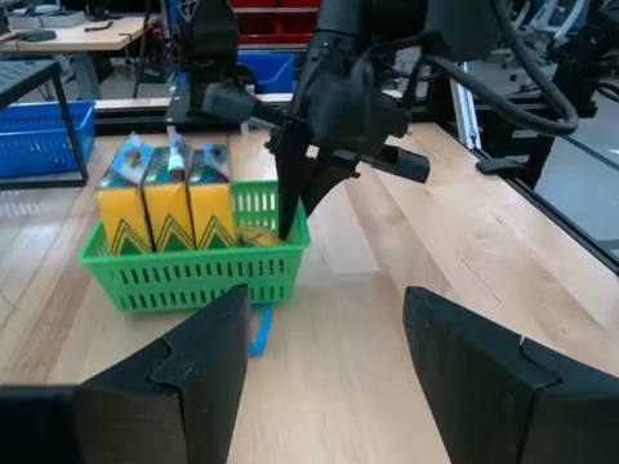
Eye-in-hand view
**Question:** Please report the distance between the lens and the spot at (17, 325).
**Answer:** Approx. 298 millimetres.

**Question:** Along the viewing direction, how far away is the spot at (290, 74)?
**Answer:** Approx. 1921 millimetres.

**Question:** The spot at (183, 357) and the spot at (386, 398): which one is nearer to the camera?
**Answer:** The spot at (183, 357).

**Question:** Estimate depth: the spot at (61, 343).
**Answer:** Approx. 286 millimetres.

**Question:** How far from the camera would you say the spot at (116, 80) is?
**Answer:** Approx. 3019 millimetres.

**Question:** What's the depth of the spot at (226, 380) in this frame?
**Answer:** Approx. 81 millimetres.

